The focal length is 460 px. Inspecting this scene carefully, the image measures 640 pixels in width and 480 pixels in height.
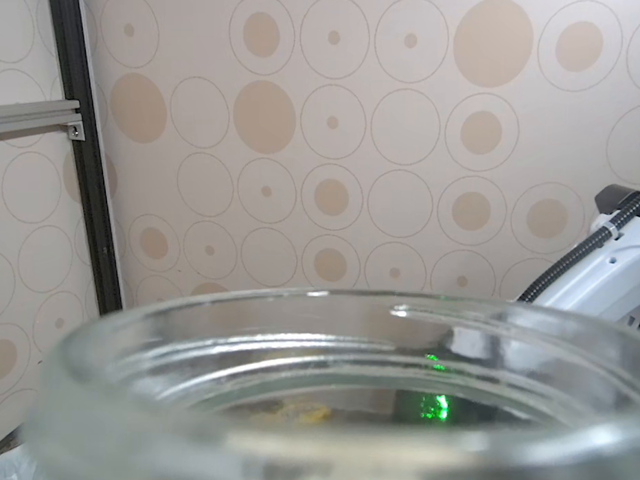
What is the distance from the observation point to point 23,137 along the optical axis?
0.750 meters

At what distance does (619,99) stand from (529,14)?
16.2 cm

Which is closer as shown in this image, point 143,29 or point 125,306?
point 143,29

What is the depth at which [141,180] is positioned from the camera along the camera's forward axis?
853 millimetres

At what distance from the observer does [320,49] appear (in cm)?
69.4

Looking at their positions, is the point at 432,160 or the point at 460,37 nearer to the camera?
the point at 460,37

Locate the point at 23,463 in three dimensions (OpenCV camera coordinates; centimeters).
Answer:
(-18.4, 13.2, 30.5)

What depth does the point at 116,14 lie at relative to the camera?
77.8 cm

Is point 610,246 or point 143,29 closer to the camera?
point 610,246

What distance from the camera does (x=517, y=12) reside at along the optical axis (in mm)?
601

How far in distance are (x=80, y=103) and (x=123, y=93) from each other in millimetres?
70

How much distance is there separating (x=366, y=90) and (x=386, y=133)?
0.065 metres

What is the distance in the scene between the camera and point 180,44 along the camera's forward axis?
0.758 meters

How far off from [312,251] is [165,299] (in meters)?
0.322

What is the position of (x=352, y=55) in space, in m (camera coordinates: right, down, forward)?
(0.051, -0.253, 0.682)

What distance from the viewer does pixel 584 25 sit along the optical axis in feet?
1.906

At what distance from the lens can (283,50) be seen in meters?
0.711

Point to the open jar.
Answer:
(373, 409)
